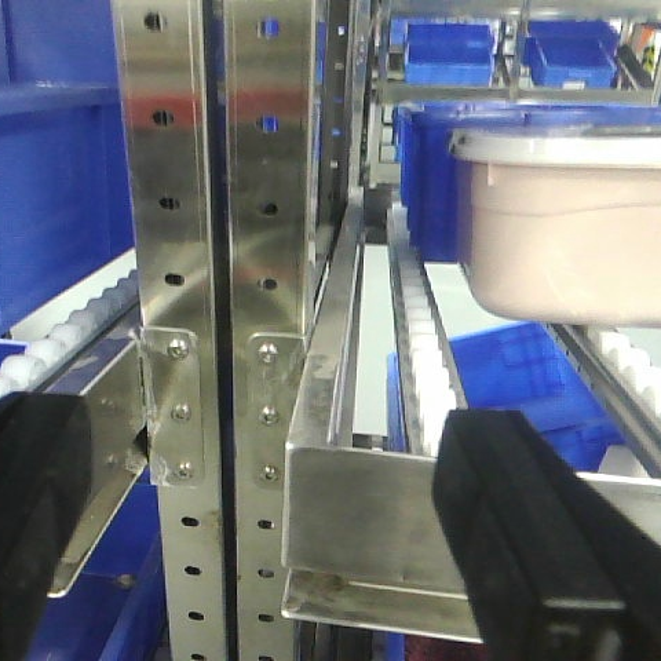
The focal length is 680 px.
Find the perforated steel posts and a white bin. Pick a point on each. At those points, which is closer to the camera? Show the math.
Perforated steel posts: pixel (247, 262), depth ≈ 40.1 cm
White bin: pixel (584, 221), depth ≈ 52.9 cm
Comparison: 40.1 < 52.9
Answer: perforated steel posts
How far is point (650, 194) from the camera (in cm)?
51.3
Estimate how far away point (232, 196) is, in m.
0.387
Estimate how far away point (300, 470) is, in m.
0.325
